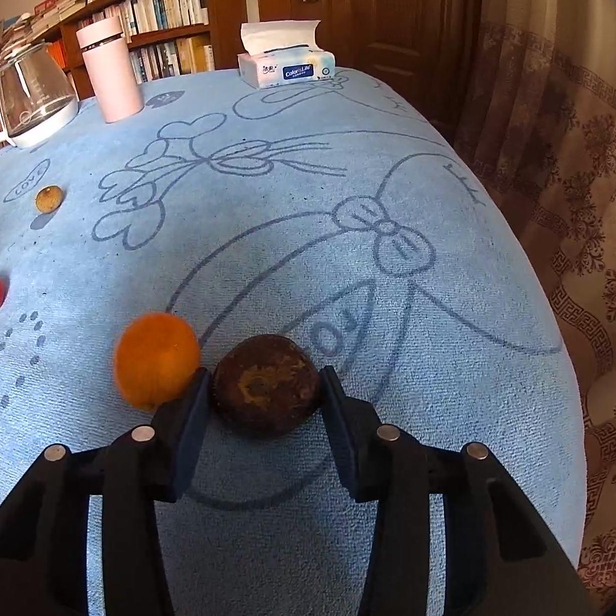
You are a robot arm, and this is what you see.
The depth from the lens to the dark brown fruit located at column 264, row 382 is 10 cm.
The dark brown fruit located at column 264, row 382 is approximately 4 cm in width.
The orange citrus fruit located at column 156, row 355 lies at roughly 11 cm from the camera.
